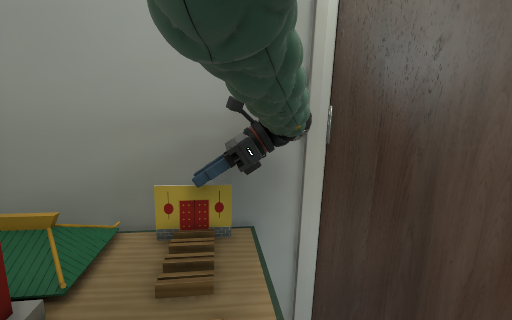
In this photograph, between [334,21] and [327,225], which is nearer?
[334,21]

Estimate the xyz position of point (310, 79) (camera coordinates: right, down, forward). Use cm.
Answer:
(12.5, -18.4, 56.5)

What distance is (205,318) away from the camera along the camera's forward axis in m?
0.313

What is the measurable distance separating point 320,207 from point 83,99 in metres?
0.595

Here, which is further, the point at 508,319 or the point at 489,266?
the point at 508,319

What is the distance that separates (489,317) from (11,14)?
1511mm

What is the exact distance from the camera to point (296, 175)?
0.616 m

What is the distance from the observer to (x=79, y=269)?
1.213ft

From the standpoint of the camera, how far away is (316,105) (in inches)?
22.64

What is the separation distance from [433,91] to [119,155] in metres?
0.777

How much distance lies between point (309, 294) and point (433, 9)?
78.3 cm

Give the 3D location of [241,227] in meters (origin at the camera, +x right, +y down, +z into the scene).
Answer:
(-0.035, 0.163, 0.596)

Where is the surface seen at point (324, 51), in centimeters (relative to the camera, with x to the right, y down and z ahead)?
(15.4, -24.3, 55.4)

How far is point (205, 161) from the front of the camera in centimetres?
57.4

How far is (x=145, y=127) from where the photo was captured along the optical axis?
54.0cm

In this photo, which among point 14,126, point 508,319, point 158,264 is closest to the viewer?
point 158,264

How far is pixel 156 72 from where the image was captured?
0.522 m

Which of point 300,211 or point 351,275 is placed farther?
point 351,275

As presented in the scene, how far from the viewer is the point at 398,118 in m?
0.631

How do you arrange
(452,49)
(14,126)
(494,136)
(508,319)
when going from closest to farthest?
(14,126), (452,49), (494,136), (508,319)

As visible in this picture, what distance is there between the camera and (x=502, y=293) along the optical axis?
2.649ft

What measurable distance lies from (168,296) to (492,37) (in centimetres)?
92.5

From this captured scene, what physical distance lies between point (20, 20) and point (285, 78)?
566 millimetres
